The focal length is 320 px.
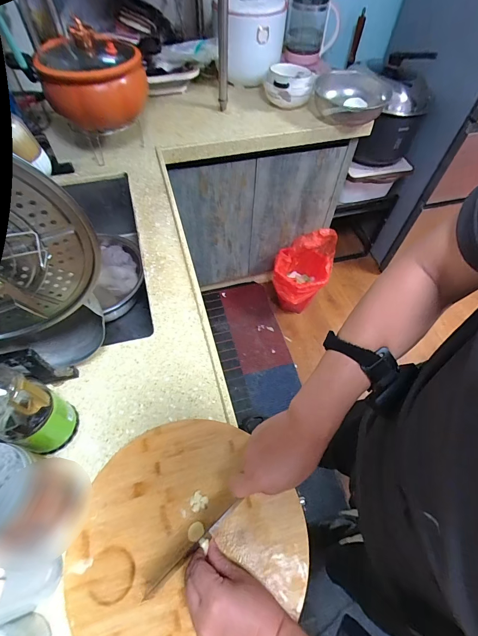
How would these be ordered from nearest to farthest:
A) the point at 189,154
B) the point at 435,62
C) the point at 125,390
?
1. the point at 125,390
2. the point at 189,154
3. the point at 435,62

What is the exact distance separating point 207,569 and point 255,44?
1.448 metres

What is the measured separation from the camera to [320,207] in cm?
148.2

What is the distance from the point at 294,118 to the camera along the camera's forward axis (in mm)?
1141

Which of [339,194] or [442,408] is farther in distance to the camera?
[339,194]

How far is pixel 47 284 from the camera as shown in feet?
1.378

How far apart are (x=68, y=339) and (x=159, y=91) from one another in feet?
3.288

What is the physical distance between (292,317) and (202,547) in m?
1.378

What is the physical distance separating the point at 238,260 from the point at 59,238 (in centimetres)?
128.0

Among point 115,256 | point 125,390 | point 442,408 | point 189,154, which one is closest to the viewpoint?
point 442,408

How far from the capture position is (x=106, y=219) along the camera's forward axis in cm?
107.0

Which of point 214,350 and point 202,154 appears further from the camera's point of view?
point 202,154

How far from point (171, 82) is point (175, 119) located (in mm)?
140

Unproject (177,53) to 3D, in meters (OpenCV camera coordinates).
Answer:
(-0.206, -0.885, 1.077)

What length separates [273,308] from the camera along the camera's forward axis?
5.837ft

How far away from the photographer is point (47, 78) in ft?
2.603

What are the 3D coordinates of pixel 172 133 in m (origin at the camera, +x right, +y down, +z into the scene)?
(-0.216, -0.603, 1.056)

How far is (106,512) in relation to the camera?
461mm

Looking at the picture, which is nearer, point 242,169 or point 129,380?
point 129,380

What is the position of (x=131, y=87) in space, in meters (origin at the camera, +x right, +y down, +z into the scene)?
(-0.282, -0.607, 0.848)

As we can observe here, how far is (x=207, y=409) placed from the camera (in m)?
0.565

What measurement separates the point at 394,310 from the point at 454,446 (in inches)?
5.98

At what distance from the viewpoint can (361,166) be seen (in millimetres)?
1390
